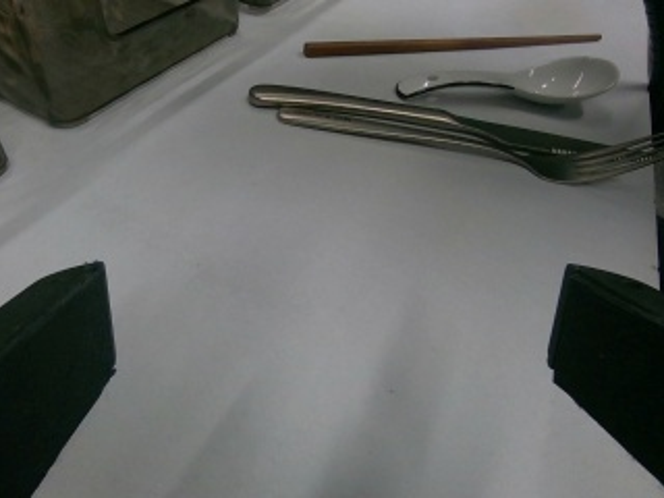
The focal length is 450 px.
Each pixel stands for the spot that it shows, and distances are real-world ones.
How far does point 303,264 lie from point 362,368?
47 millimetres

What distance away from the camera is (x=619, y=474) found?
14.4cm

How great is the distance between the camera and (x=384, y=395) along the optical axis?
147 mm

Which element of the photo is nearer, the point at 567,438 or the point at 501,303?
the point at 567,438

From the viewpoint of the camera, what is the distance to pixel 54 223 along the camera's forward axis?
0.549 feet

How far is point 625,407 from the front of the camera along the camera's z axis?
2.95 inches

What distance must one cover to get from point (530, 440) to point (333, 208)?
0.370ft

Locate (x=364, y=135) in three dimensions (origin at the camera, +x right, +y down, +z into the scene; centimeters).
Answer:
(1.6, -6.0, 24.0)

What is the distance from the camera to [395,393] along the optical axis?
0.486 ft

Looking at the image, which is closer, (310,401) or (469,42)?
(310,401)

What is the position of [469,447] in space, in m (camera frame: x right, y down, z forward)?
(0.042, 0.061, 0.141)

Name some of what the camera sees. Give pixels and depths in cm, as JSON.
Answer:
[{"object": "white spoon", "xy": [544, 81], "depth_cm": 28.5}, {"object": "fork", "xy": [513, 156], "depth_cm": 24.3}, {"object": "knife", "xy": [370, 102], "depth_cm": 25.2}]

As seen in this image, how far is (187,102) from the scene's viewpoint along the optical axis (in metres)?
0.235

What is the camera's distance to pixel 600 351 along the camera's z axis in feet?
0.254

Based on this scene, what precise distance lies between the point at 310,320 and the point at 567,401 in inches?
3.55

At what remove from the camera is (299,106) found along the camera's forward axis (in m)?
0.243

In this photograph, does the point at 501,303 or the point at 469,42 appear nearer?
the point at 501,303

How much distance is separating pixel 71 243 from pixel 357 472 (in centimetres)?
12.9
